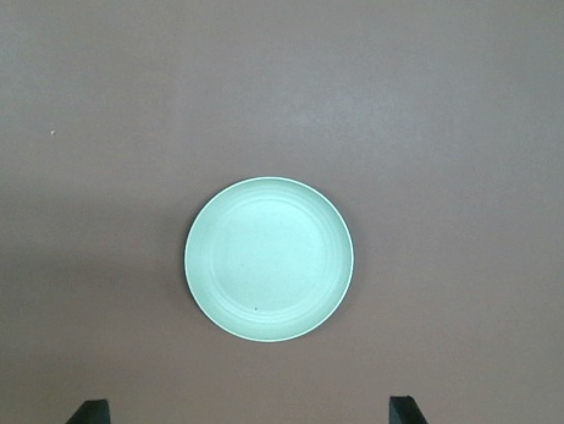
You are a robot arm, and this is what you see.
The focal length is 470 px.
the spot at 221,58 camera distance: 61.5 cm
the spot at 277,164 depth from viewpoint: 63.6 cm
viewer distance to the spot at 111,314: 65.2 cm
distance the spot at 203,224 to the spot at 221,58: 21.6 cm
